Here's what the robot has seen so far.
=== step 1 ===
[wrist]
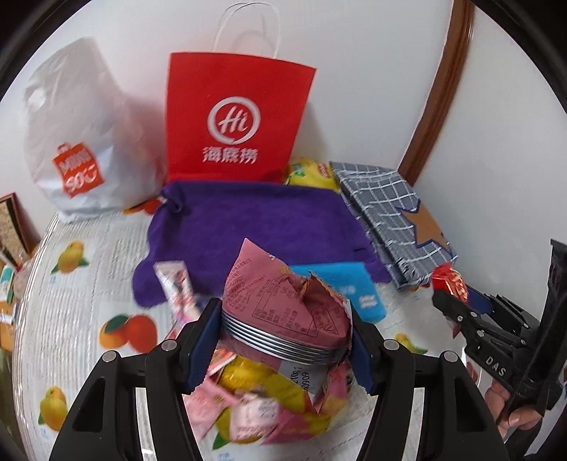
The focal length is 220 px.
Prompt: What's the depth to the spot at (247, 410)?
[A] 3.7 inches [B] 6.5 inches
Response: [B]

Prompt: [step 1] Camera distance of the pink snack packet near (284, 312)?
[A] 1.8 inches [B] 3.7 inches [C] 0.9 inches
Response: [B]

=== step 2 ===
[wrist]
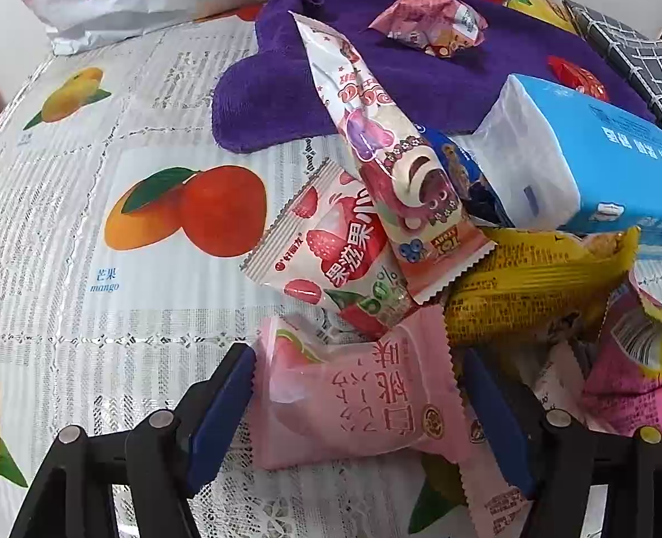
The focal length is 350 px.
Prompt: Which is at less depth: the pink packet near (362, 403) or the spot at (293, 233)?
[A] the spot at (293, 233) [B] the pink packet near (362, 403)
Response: [B]

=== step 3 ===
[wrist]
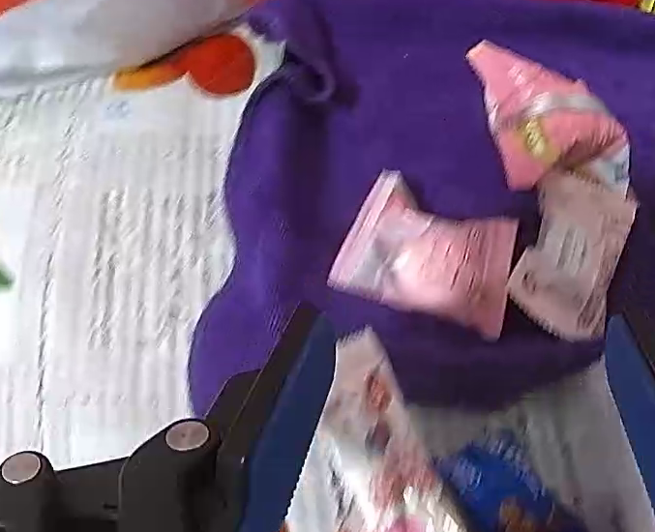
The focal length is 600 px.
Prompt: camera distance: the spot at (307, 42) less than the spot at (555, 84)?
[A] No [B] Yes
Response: [A]

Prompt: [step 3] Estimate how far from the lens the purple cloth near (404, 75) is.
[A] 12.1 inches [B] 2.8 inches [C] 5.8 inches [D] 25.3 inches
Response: [A]

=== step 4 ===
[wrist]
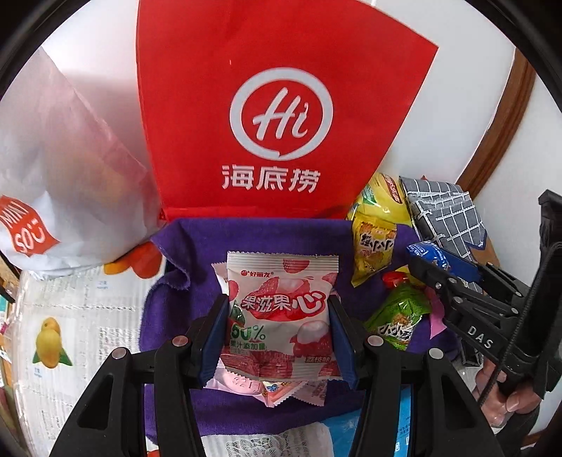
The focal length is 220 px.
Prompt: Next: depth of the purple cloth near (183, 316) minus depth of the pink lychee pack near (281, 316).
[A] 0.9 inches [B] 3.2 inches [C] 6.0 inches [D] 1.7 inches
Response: [B]

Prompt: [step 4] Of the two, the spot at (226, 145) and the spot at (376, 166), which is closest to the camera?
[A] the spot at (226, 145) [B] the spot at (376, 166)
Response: [A]

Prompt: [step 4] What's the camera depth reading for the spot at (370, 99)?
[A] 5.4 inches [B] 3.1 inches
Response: [A]

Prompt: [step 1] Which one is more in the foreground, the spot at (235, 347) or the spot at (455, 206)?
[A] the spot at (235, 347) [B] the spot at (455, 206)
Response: [A]

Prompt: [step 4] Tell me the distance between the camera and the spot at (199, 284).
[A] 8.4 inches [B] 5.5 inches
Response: [A]

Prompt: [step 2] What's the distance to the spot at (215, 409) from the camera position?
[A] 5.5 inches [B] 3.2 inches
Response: [B]

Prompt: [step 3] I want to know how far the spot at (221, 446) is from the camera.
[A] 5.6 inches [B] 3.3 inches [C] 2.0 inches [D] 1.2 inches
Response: [B]

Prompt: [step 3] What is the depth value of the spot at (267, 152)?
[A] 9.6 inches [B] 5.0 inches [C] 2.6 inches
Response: [A]

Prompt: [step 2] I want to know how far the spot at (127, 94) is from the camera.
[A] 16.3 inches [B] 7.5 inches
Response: [B]

